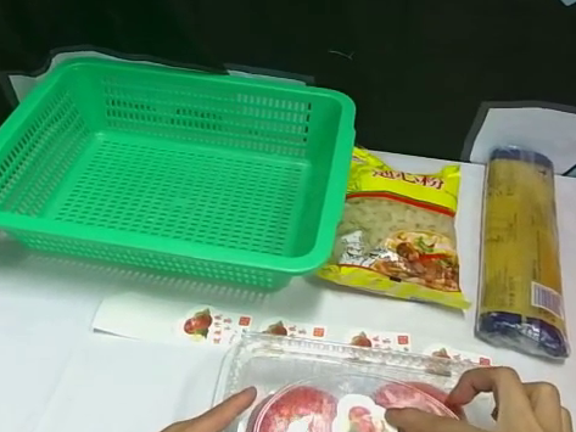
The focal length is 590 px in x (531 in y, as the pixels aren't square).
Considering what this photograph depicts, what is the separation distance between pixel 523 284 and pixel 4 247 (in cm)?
51.7

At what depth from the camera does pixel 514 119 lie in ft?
2.203

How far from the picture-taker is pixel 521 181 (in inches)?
26.52

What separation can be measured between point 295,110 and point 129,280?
27.2cm

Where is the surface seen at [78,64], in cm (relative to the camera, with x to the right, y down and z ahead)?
(-23.8, -19.1, 65.1)

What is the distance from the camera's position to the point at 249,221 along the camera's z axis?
648 mm

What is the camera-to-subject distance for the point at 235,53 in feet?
2.102

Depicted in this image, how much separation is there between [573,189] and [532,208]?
0.295 feet

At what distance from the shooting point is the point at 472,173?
728 millimetres

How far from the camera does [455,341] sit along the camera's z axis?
1.882 ft

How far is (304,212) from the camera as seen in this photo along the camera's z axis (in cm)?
65.2

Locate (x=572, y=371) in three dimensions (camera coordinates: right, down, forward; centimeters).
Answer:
(25.5, 15.3, 56.2)

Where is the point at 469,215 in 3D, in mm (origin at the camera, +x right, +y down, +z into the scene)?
(205, -2, 676)

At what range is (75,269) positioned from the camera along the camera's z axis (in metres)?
0.602

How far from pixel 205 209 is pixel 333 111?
18.5 cm

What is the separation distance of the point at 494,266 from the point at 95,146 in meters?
0.473

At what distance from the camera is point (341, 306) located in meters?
0.592

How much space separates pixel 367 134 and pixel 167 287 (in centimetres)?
31.4
